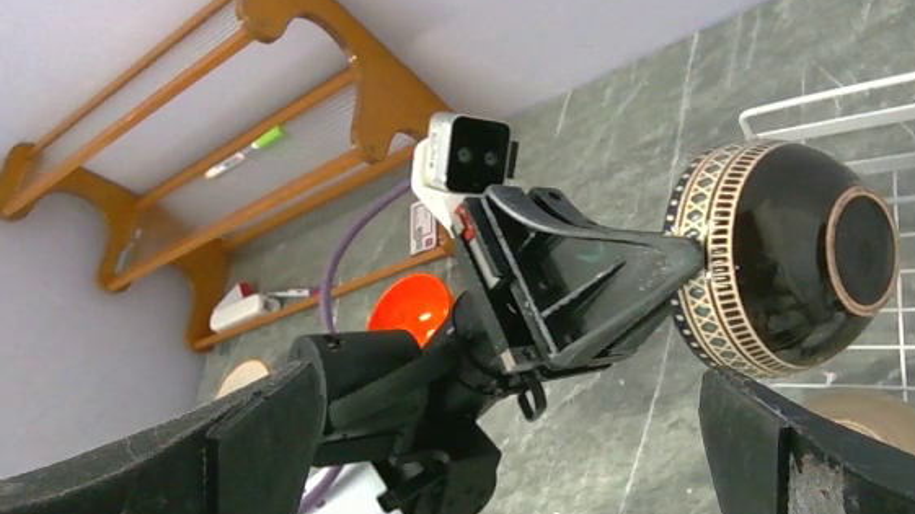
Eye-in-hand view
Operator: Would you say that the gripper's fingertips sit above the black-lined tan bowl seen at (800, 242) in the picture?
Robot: no
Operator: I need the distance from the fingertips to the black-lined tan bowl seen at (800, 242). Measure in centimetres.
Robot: 15.4 cm
